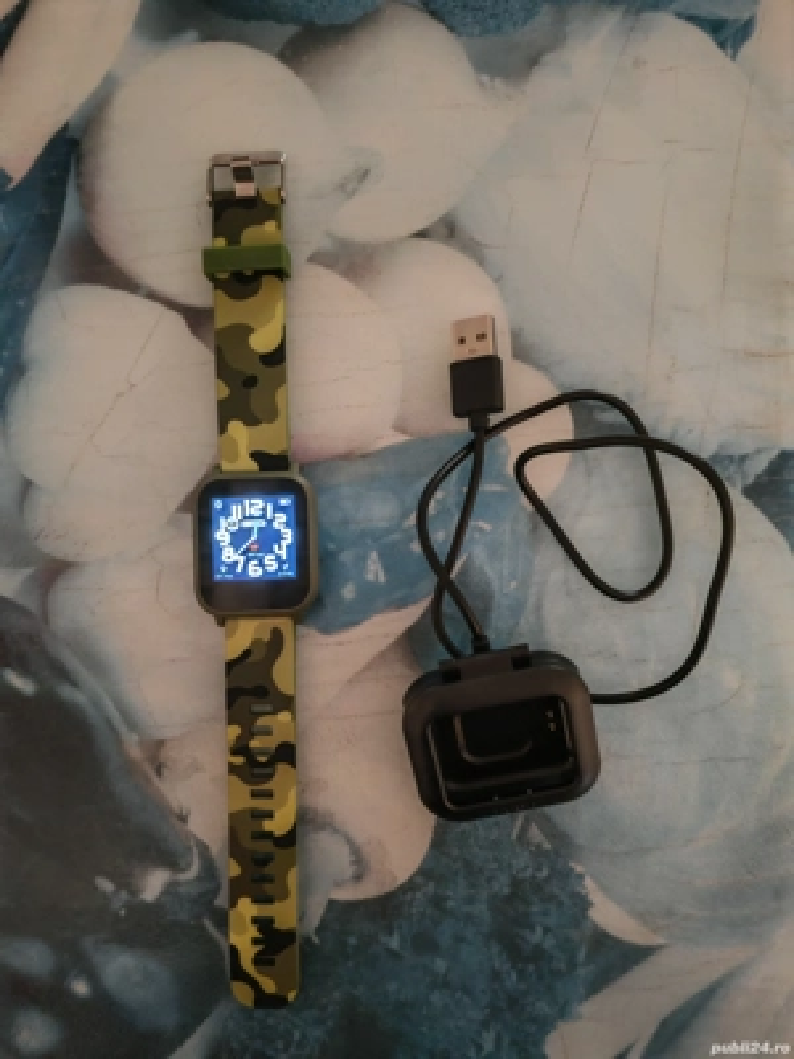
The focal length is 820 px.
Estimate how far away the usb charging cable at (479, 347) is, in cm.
23.5
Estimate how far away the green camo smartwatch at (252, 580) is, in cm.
23.3
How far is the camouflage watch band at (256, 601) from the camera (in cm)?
23.4
